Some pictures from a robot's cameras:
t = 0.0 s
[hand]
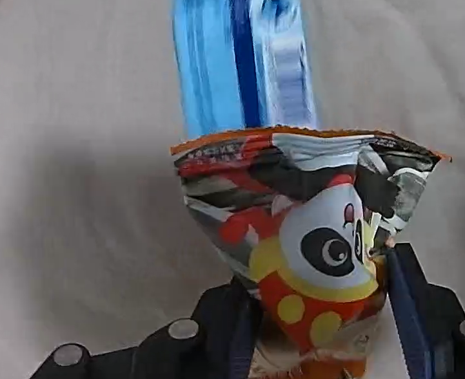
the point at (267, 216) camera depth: 80 millimeters.
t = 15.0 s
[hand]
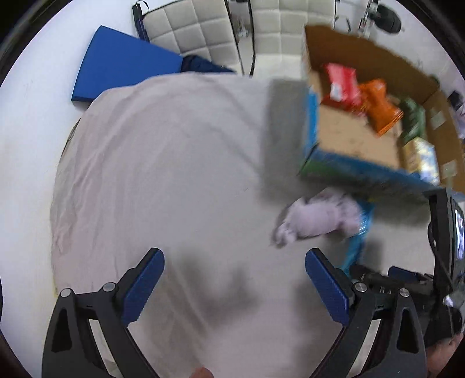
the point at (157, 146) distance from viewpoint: 276 millimeters.
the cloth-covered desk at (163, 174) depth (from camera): 265 millimeters.
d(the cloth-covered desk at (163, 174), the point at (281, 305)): 268 millimeters.
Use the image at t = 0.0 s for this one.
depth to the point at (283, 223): 80 millimeters.
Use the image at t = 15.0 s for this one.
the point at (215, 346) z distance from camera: 207 millimeters.
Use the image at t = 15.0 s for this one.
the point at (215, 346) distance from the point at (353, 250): 253 millimeters.
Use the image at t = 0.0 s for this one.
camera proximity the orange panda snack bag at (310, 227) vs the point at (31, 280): The orange panda snack bag at (310, 227).
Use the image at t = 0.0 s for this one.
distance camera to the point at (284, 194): 79 millimeters.
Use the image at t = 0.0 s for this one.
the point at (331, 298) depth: 83 millimeters.
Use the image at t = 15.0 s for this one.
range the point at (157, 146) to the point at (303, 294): 329 millimeters.
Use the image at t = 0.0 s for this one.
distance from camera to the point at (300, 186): 79 millimeters.
